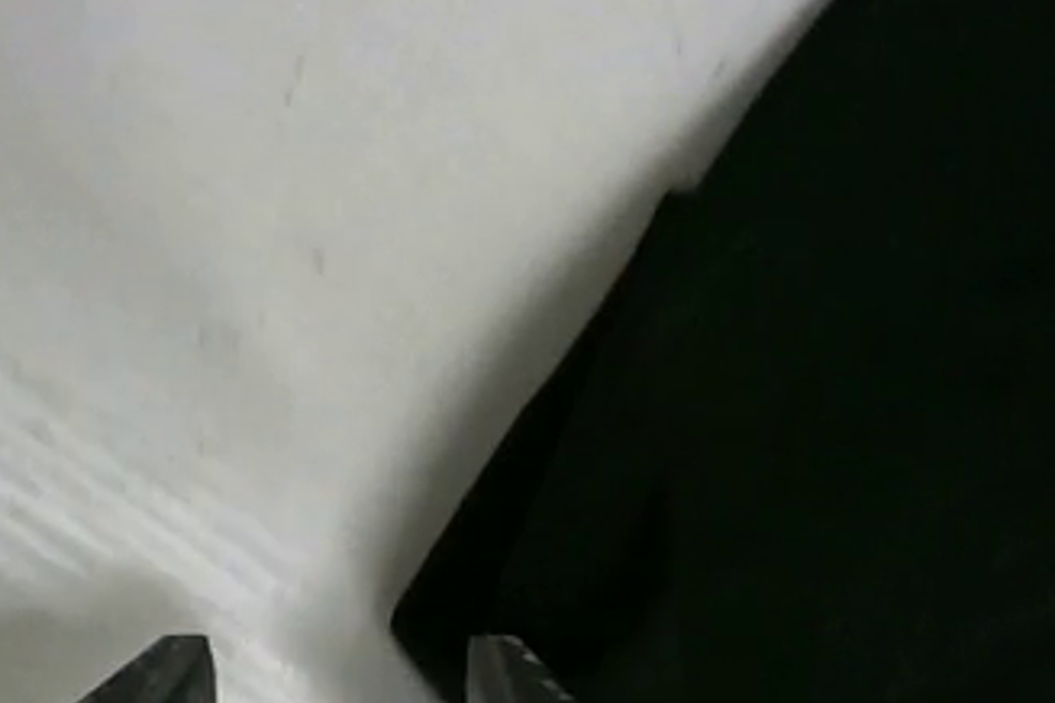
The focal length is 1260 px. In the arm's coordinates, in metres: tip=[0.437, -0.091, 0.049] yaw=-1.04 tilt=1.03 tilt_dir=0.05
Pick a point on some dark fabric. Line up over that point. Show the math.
Dark fabric: at (901, 514)
Where the gripper would land: (189, 640)
Offset right in the image ≈ 0.167 m
Offset up in the image ≈ 0.017 m
Image right, in the arm's axes = (cos(yaw), sin(yaw)) = (cos(-1.04), sin(-1.04)) = (0.506, -0.862)
Image up, in the arm's axes = (-sin(yaw), cos(yaw)) = (0.862, 0.506)
Move = offset right * image right + offset up * image up = 0.167 * (0.506, -0.862) + 0.017 * (0.862, 0.506) = (0.099, -0.135) m
Goal = tip + move = (0.437, -0.091) + (0.099, -0.135) = (0.536, -0.226) m
Length of the move = sqrt(0.099^2 + (-0.135)^2) = 0.167 m
Lined up before the move (within 0.02 m)? 0.167 >= 0.02, so no
